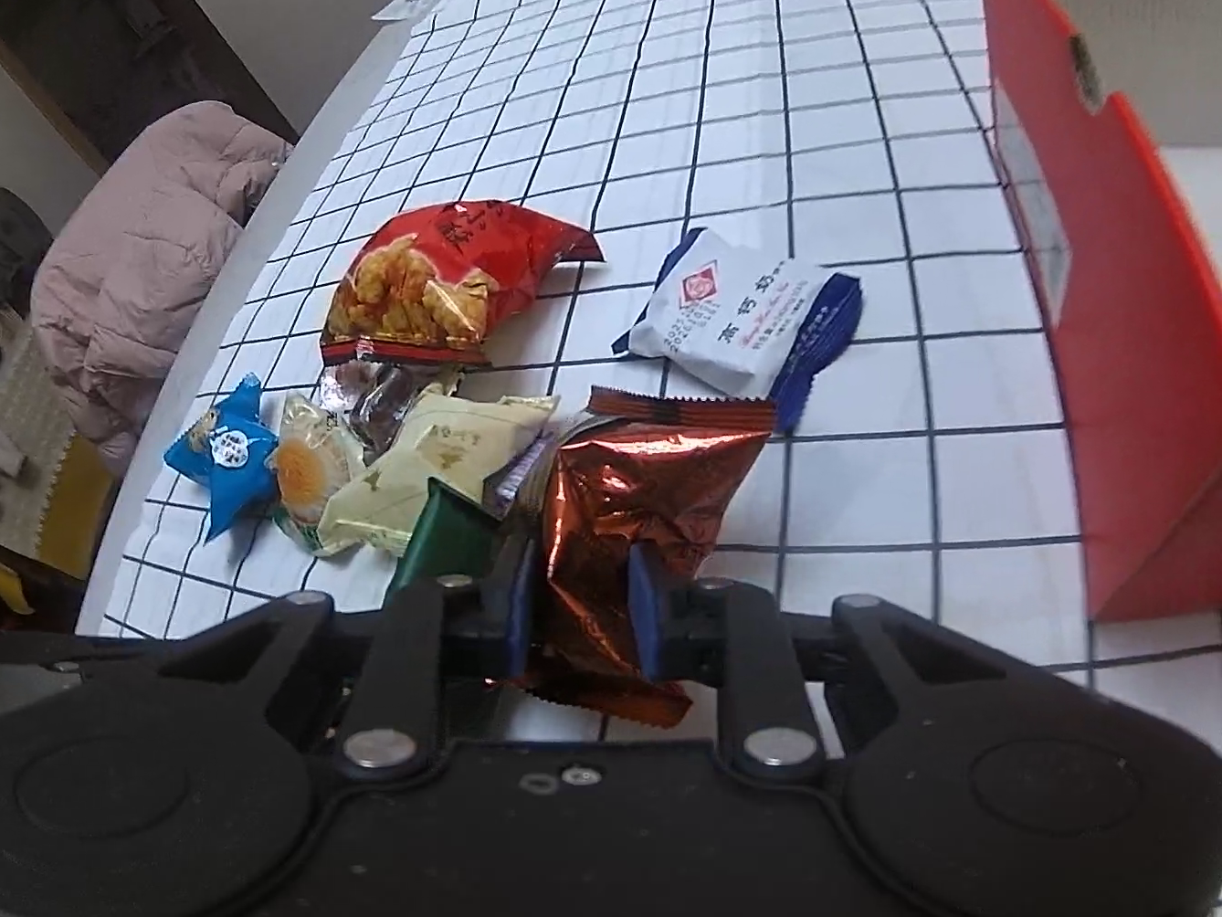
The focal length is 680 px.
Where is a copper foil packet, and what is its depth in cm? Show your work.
Location: (650, 470)
Edges: (576, 704), (669, 399)
Apparent size = √((669 - 576)² + (704 - 399)²) = 319 px
Real size ≈ 6.8 cm
Depth = focal length × real size / apparent size = 680 × 6.8 / 319 = 14.5 cm
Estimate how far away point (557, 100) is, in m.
0.41
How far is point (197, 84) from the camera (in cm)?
256.2
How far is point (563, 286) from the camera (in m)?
0.30
